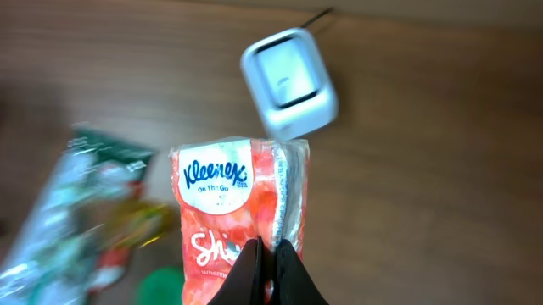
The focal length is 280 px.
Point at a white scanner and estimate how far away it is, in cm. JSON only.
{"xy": [289, 82], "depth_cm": 35.1}
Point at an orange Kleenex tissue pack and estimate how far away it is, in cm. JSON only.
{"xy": [237, 221], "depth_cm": 10.1}
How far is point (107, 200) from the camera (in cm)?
39.4
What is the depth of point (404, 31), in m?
0.431
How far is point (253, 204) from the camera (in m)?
0.098
